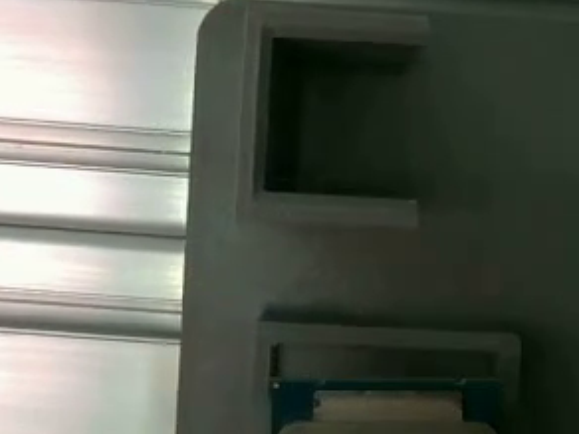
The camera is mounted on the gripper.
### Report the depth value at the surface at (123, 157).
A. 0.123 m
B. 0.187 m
B.

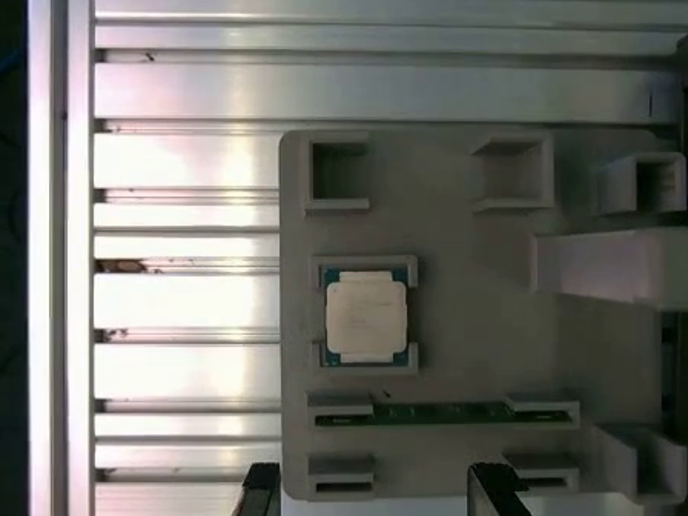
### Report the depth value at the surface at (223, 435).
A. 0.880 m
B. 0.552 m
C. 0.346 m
C.

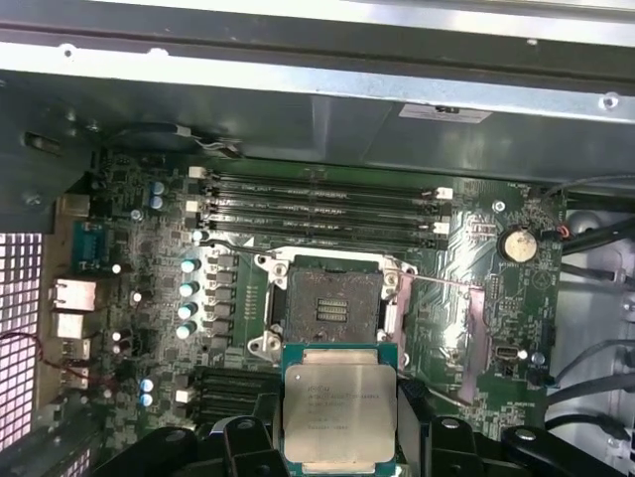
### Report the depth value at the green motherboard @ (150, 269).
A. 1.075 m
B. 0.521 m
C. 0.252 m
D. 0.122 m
C.

